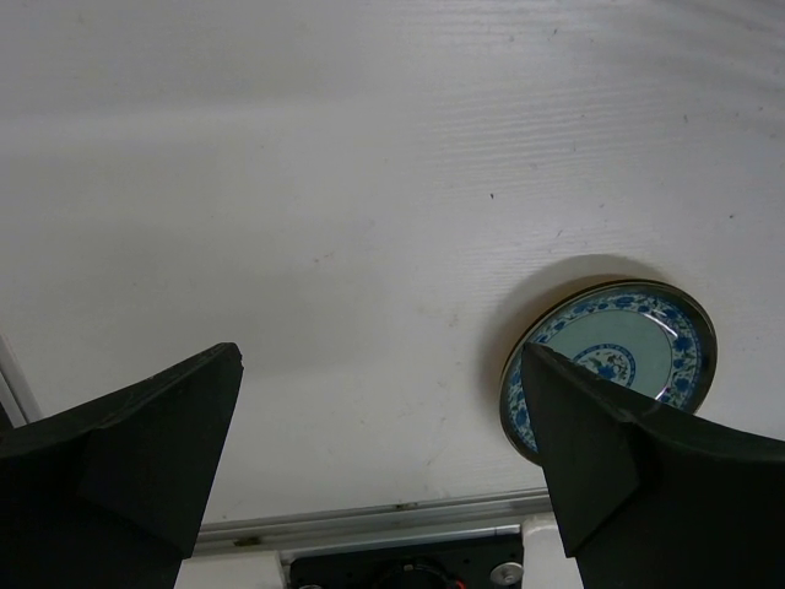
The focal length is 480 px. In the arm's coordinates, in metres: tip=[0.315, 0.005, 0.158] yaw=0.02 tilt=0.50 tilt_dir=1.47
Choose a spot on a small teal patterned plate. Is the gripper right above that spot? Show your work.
Small teal patterned plate: pixel (642, 334)
Spot straight below the gripper: (369, 234)
Offset right in the image ≈ 0.181 m
Offset up in the image ≈ -0.073 m
Image right, in the arm's axes = (cos(yaw), sin(yaw)) = (cos(0.02), sin(0.02)) = (1.000, 0.020)
Image up, in the arm's axes = (-sin(yaw), cos(yaw)) = (-0.020, 1.000)
Move = offset right * image right + offset up * image up = 0.181 * (1.000, 0.020) + (-0.073) * (-0.020, 1.000) = (0.182, -0.069) m
Goal = tip + move = (0.315, 0.005) + (0.182, -0.069) = (0.497, -0.064) m
Length of the move = sqrt(0.182^2 + (-0.069)^2) = 0.195 m
Lined up (within 0.02 m)? 0.195 >= 0.02, so no
